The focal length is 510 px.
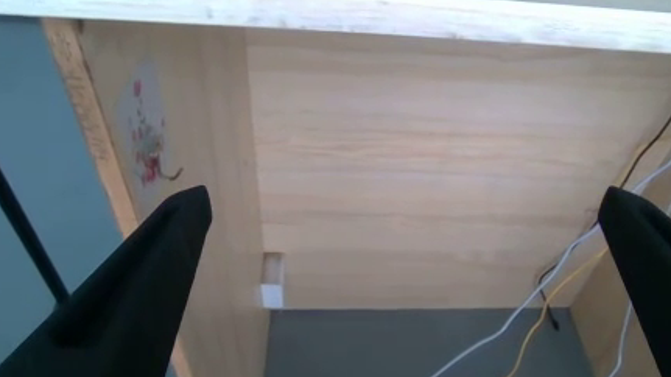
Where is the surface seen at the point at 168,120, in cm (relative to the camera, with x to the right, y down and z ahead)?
(-11.5, -4.6, 36.9)

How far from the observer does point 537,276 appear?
1.183 meters

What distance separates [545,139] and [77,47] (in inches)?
32.76

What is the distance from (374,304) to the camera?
122.9cm

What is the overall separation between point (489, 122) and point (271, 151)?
1.243ft

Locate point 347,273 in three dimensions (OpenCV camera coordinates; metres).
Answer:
(0.029, 0.193, 1.142)

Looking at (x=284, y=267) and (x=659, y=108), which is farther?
(x=284, y=267)

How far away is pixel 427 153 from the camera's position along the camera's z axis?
3.015 feet

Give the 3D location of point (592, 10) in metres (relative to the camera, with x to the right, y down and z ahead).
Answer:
(0.097, -0.067, 0.192)

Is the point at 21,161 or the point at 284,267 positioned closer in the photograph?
the point at 284,267

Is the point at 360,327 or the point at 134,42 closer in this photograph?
the point at 134,42

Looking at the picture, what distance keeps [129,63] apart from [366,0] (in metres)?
0.165

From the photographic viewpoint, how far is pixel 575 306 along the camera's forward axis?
4.008 feet

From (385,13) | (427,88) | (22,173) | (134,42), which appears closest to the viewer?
(385,13)

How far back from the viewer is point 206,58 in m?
0.511

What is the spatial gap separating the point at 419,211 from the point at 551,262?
37.8cm

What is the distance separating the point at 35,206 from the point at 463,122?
102.7 cm

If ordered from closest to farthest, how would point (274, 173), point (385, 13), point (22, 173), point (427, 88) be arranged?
point (385, 13) → point (427, 88) → point (274, 173) → point (22, 173)

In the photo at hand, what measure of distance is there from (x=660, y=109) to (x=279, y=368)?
0.912m

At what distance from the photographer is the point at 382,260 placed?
1.117m

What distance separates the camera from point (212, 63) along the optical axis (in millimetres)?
537

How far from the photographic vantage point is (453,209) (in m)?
1.019

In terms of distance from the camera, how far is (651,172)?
93.9 centimetres
